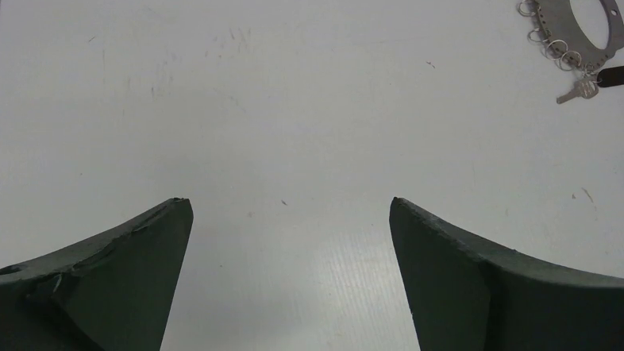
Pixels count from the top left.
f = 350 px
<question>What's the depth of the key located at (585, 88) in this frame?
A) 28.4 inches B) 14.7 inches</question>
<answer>B) 14.7 inches</answer>
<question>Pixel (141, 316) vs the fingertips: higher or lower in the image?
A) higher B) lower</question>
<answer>B) lower</answer>
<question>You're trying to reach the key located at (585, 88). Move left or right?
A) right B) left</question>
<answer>A) right</answer>
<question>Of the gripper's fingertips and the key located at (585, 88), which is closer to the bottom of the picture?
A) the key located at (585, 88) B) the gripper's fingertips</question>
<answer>B) the gripper's fingertips</answer>
